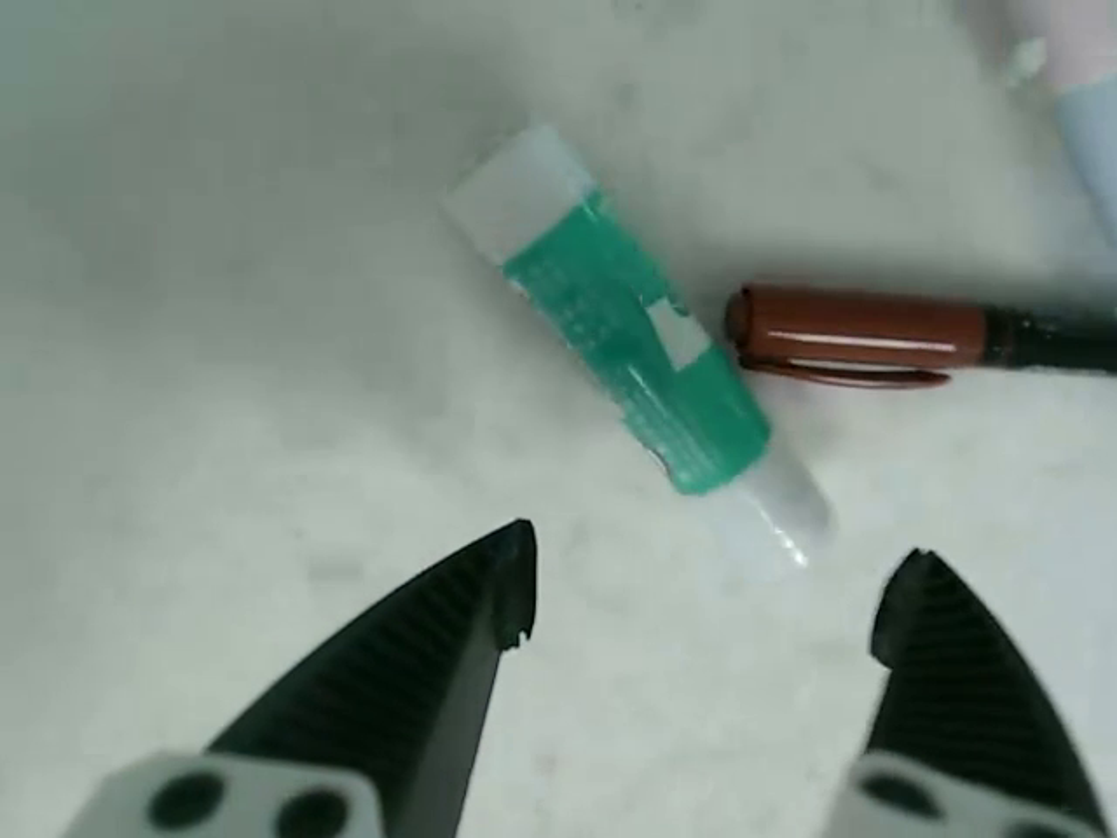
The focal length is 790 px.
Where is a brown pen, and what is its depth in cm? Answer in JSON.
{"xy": [856, 339], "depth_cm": 16.0}
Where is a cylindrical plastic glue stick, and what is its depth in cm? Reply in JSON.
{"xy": [533, 210], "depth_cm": 14.4}
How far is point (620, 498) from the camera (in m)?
0.175
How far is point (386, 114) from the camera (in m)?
0.138
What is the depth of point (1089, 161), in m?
0.160
